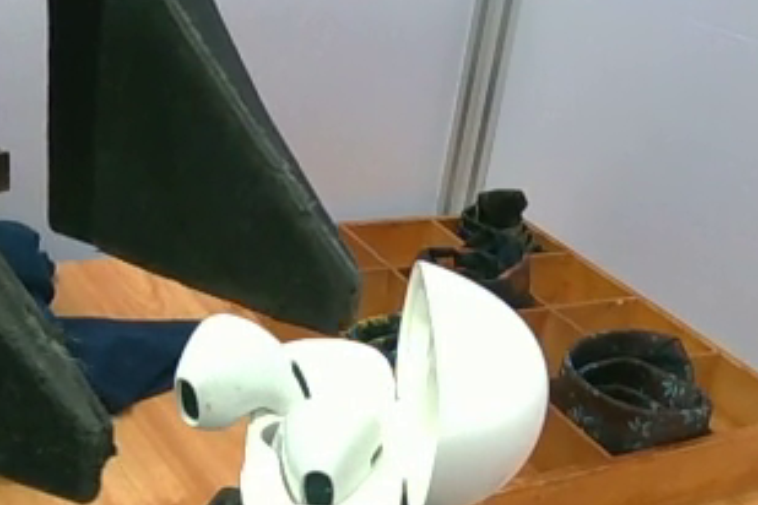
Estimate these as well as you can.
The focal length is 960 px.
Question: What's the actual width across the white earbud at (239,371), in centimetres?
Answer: 1.6 cm, roughly.

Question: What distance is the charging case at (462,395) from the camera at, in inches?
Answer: 4.4 in or so.

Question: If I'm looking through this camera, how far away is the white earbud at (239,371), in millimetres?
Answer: The depth is 126 mm.

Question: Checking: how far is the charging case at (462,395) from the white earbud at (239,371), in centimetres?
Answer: That's roughly 3.1 cm.

